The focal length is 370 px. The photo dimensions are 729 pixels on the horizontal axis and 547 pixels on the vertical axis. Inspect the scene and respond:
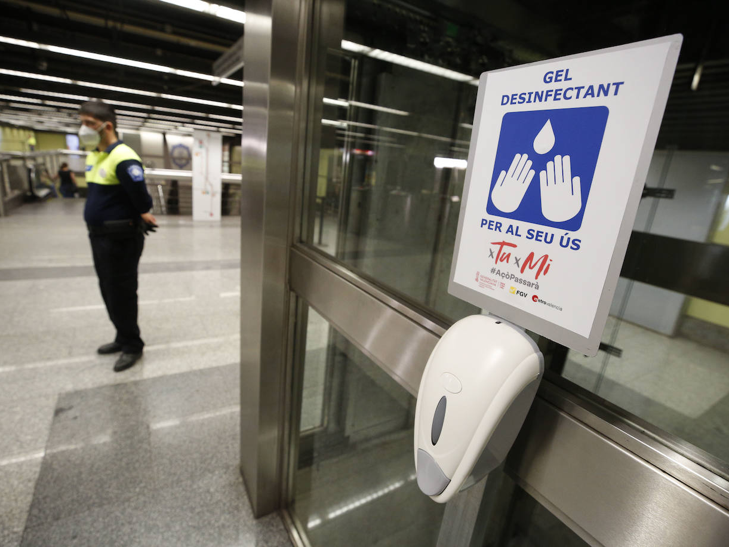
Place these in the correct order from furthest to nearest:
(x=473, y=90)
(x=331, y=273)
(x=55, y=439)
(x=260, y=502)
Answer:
(x=55, y=439)
(x=260, y=502)
(x=473, y=90)
(x=331, y=273)

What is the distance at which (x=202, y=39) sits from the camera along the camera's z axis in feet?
19.2

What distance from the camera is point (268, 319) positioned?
138 cm

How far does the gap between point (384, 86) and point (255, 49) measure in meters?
0.55

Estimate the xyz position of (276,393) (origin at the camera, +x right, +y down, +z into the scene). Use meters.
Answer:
(-0.36, 0.49, 1.50)

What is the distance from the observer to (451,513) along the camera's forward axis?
0.66m

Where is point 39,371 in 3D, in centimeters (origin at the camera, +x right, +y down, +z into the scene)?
(-218, 66, 243)

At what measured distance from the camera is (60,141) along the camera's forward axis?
2495 centimetres

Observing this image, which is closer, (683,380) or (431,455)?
(431,455)

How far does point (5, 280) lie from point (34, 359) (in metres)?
1.98

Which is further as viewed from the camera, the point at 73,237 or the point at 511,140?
the point at 73,237

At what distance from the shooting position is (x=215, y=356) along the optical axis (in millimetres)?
2838

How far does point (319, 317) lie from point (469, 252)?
1067 millimetres

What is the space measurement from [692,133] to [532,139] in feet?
4.87

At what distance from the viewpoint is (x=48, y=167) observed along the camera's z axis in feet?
45.7

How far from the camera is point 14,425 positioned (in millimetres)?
1958

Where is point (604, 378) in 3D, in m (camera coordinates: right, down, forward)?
(1.09, 0.48, 1.74)

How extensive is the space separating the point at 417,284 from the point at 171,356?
2.12 meters

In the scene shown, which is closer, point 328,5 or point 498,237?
point 498,237

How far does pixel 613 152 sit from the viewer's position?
0.37 metres

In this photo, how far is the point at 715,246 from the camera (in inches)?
59.2

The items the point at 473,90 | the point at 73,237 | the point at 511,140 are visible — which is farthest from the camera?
the point at 73,237

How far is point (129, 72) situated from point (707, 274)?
9773 mm
